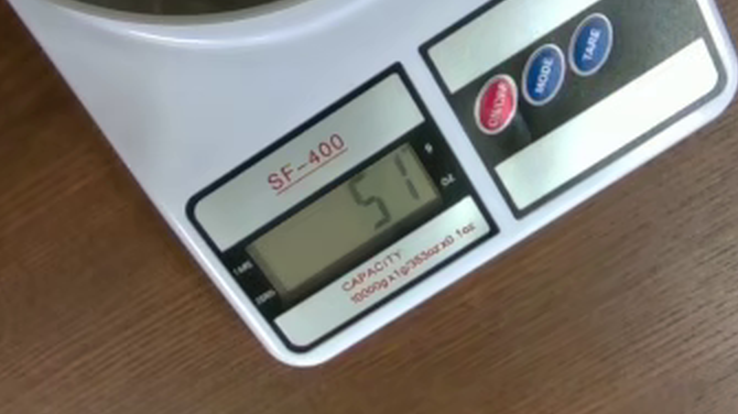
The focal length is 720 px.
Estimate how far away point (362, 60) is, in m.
0.183
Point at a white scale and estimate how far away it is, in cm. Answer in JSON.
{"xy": [362, 126], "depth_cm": 18.8}
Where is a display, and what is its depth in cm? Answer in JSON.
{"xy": [362, 212], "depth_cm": 19.5}
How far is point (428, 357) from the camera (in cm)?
22.4
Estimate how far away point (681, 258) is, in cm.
22.0
